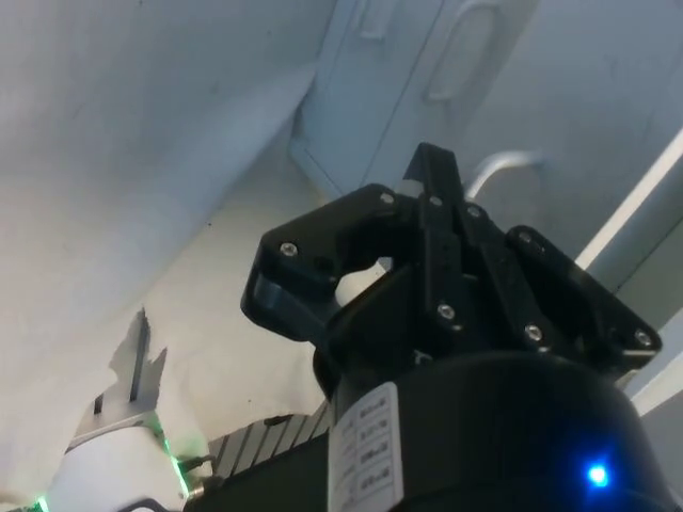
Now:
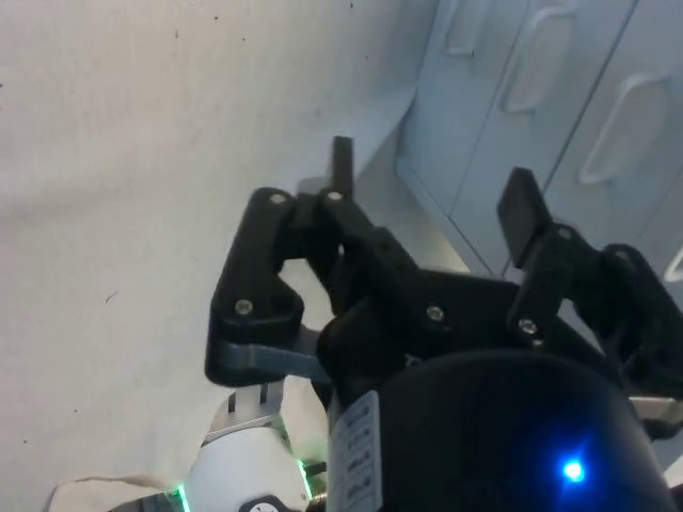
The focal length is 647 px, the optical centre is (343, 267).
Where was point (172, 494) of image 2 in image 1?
[31, 508]
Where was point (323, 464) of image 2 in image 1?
[198, 459]
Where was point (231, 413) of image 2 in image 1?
[97, 414]
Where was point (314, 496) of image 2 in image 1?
[189, 493]
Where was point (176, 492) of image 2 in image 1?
[36, 505]
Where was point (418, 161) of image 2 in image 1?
[317, 145]
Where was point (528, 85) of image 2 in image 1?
[445, 75]
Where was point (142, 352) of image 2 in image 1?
[0, 355]
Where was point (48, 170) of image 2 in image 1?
out of view
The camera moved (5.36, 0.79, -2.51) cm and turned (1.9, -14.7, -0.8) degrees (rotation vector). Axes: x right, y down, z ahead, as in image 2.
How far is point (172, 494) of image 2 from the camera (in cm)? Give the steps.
Match in image 1: (31, 508)
Lens distortion: small
Without the rotation = (31, 508) rotated by (-1.9, 14.7, 0.8) degrees = (211, 508)
Shift in x = 211 − 172 = 39 px
Pixels from centre = 211 − 343 = -132 px
Depth = (focal length × move right − pixels from centre × move ahead) / shift = (647 × 5.36 − (-132) × (-2.51)) / 39 = (3467.92 − 331.32) / 39 = 3136.6 / 39 = 80.4 cm
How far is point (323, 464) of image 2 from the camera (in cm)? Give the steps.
Match in image 1: (198, 459)
Lens distortion: small
Without the rotation = (198, 459) rotated by (-1.9, 14.7, 0.8) degrees = (363, 477)
Shift in x = 363 − 323 = 40 px
Pixels from centre = 363 − 343 = 20 px
Depth = (focal length × move right − pixels from centre × move ahead) / shift = (647 × 5.36 − 20 × (-2.51)) / 40 = (3467.92 − (-50.2)) / 40 = 3518.12 / 40 = 88.0 cm
